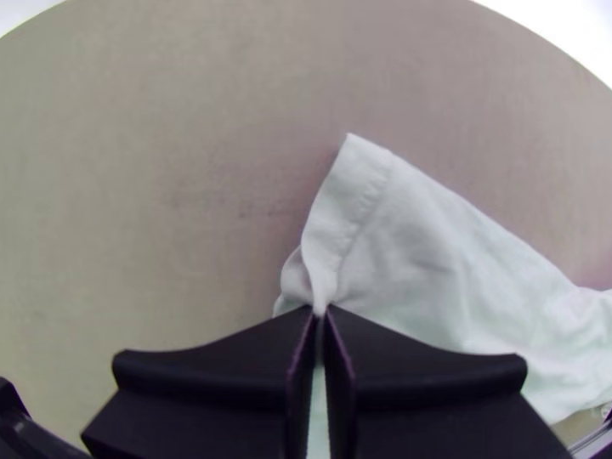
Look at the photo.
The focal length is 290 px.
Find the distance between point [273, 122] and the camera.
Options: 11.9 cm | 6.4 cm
11.9 cm
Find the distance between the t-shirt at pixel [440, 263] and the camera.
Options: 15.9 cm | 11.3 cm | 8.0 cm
11.3 cm
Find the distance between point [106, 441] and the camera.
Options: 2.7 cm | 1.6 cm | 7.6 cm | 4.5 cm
2.7 cm
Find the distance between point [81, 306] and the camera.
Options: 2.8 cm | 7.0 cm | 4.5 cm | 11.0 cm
11.0 cm
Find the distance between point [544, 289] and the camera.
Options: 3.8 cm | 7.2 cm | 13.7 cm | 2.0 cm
13.7 cm
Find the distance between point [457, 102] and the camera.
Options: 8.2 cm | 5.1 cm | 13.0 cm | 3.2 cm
13.0 cm
